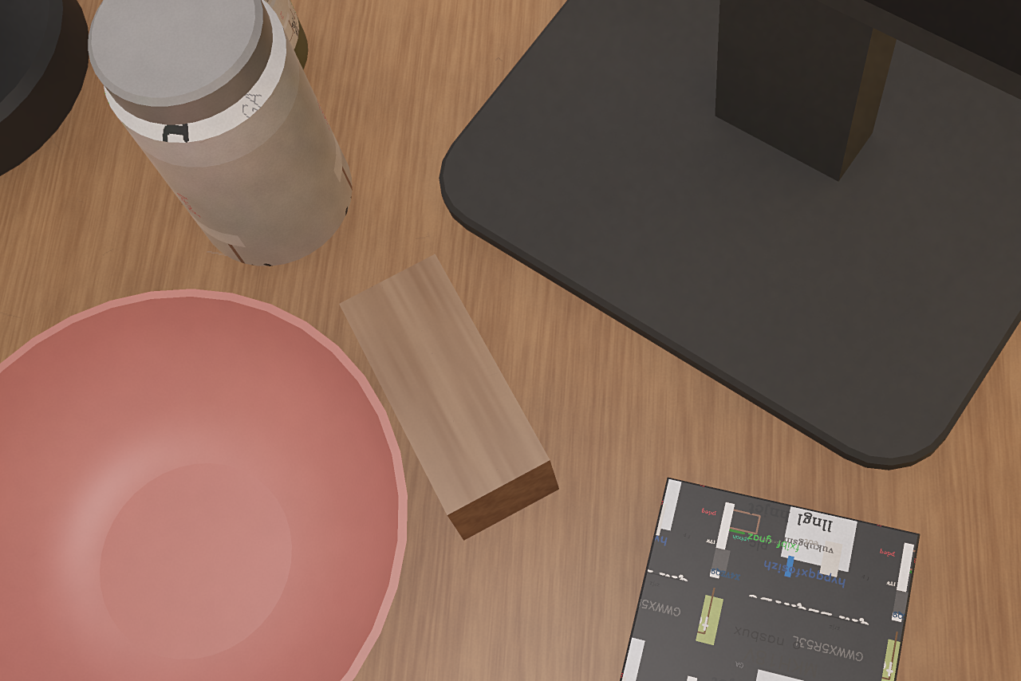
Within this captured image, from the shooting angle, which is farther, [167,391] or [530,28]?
[530,28]

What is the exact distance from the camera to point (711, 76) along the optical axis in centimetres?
52.1

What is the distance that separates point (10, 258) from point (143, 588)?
0.517 feet

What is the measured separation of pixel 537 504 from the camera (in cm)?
47.5

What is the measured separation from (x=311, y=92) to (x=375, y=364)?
0.332ft

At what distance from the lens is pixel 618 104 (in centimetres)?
52.2

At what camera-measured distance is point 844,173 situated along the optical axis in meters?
0.50

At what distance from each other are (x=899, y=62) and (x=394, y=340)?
0.23 meters

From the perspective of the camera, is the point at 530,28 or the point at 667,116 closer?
the point at 667,116

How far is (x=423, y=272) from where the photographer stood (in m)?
0.47

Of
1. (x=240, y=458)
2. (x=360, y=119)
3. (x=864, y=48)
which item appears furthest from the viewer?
(x=360, y=119)

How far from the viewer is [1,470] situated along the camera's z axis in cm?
47.6

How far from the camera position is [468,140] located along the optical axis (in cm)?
52.4

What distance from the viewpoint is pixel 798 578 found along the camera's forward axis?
428 mm

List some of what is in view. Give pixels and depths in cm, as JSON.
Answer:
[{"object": "block", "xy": [450, 397], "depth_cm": 45.5}]

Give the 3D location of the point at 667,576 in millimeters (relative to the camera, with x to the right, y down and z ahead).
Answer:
(52, 78, 433)

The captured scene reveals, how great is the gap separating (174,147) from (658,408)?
0.19 metres

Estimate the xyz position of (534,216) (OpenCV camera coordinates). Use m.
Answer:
(0.009, -0.048, 0.507)
